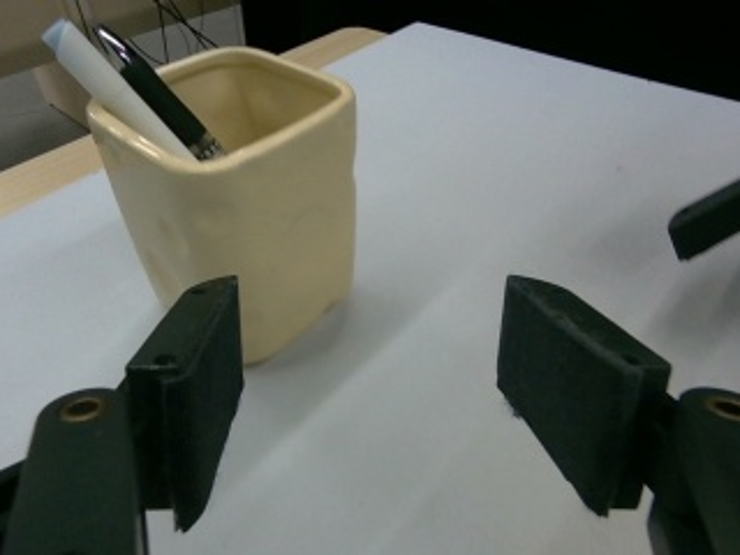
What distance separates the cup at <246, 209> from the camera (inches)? ~6.5 in
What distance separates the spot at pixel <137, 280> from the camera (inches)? ~10.7 in
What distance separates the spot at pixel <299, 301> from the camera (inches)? ~8.6 in
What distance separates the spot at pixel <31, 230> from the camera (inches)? ~11.8 in
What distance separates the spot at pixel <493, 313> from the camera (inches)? ~10.4 in
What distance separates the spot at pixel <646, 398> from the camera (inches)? ~2.8 in
